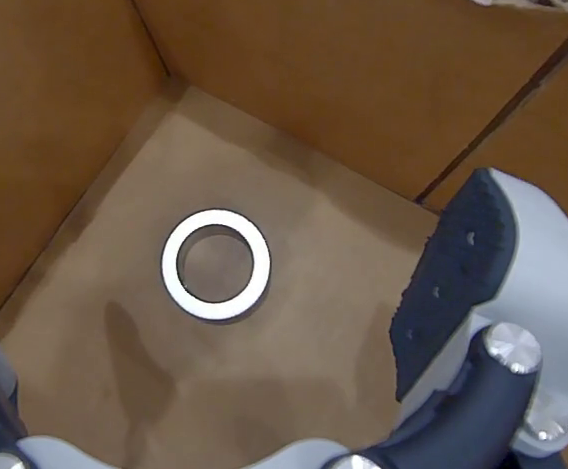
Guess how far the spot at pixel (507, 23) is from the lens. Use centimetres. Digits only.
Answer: 10.6
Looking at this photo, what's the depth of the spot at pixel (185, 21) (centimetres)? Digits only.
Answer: 18.4
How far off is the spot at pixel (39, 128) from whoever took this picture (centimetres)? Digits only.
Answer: 18.2
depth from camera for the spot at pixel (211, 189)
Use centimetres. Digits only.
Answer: 24.1
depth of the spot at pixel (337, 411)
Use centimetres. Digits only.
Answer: 22.0
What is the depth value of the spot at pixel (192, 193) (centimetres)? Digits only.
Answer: 24.1
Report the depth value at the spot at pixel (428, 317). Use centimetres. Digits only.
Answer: 9.8
